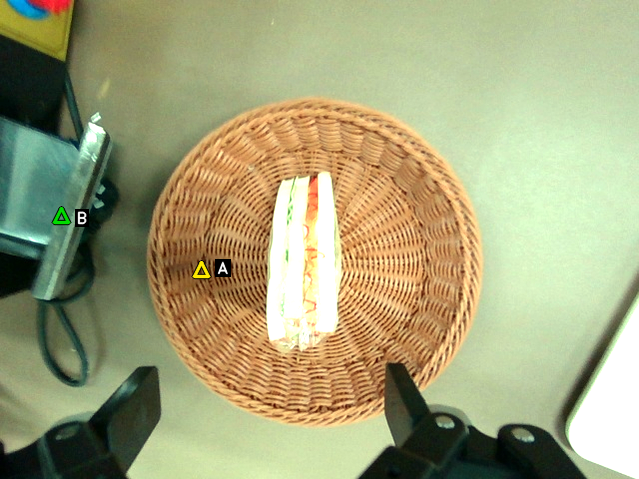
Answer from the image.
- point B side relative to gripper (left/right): left
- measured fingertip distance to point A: 9.8 inches
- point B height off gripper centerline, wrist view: 2.0 inches up
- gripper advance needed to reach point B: 6.4 inches
